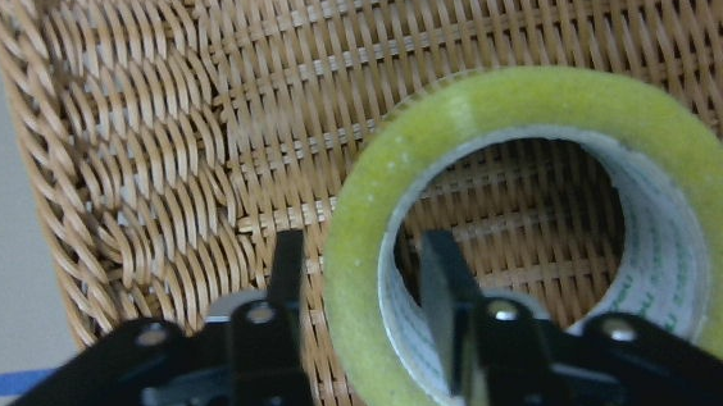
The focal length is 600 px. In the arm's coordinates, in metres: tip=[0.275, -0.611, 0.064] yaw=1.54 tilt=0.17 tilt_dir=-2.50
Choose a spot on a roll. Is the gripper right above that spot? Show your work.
Roll: at (662, 158)
Where the gripper would land: (367, 261)
Gap right in the picture ≈ 0.075 m
Gap up in the picture ≈ 0.029 m
Picture right, in the arm's axes = (cos(yaw), sin(yaw)) = (cos(1.54), sin(1.54)) = (0.031, 1.000)
Picture up, in the arm's axes = (-sin(yaw), cos(yaw)) = (-1.000, 0.031)
Move = gap right × picture right + gap up × picture up = 0.075 × (0.031, 1.000) + 0.029 × (-1.000, 0.031) = (-0.027, 0.076) m
Target = tip + move = (0.275, -0.611) + (-0.027, 0.076) = (0.248, -0.535) m
Length of the move = √((-0.027)² + 0.076²) = 0.081 m
Lined up (within 0.02 m)? 0.081 ≥ 0.02, so no
